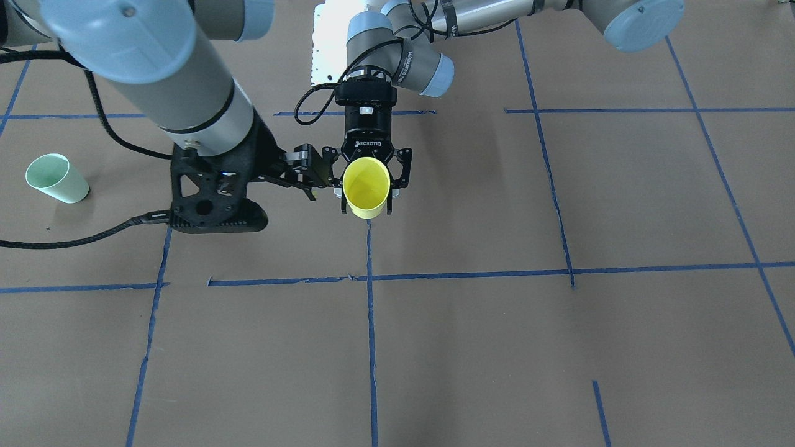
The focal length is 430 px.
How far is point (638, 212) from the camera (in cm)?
92.0
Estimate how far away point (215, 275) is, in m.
0.820
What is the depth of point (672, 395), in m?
0.772
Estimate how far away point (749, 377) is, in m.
0.786
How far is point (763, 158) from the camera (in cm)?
100.2
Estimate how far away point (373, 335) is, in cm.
78.8
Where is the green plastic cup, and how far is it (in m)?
(53, 174), 0.835 m
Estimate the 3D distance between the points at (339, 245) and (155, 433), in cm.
44.2
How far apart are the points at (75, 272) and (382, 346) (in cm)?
60.2
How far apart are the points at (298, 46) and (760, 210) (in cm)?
112.7
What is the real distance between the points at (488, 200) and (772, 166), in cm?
67.3
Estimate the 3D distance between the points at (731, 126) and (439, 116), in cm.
70.1
